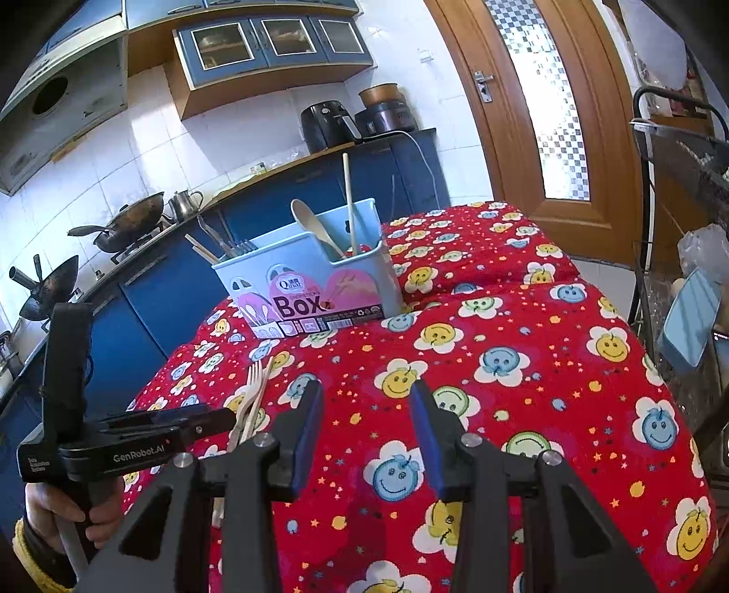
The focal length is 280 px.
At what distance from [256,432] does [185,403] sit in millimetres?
140

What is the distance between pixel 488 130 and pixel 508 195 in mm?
373

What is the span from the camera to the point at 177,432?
127 millimetres

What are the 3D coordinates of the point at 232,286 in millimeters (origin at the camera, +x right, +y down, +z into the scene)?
(-151, -35, 292)

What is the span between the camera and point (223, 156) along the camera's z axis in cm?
107.5

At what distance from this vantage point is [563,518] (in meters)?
0.042

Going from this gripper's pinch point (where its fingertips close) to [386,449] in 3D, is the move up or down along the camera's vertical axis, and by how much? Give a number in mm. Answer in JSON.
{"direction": "down", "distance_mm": 43}

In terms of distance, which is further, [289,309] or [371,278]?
[289,309]

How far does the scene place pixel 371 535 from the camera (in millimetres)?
110

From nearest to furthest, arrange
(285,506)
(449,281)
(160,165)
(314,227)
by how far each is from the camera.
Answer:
(285,506) < (314,227) < (449,281) < (160,165)

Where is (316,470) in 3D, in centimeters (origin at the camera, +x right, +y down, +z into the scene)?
(-3.1, 9.7, 15.6)

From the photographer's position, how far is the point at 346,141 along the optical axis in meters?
1.145

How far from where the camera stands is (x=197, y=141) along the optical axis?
96.1cm

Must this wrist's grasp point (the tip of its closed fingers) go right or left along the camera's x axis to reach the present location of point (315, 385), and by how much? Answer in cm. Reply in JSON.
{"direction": "left", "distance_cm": 2.2}

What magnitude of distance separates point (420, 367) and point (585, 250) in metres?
1.465

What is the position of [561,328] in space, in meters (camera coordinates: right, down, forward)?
(0.151, 0.008, 0.176)

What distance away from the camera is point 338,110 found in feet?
3.547

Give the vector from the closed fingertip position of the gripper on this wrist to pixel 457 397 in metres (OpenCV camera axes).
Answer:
(0.057, 0.015, 0.037)

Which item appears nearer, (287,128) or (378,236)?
(378,236)

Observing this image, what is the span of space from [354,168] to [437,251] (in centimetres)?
86.8

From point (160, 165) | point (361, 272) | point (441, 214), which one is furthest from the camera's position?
point (160, 165)

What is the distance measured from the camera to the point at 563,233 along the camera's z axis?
44.70 inches

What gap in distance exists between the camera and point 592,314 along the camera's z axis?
0.560 ft

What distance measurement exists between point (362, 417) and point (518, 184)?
149.4 centimetres

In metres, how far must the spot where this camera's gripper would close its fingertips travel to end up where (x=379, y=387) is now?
0.073

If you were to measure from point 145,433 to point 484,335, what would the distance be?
24.3 cm

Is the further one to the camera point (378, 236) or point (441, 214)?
point (441, 214)
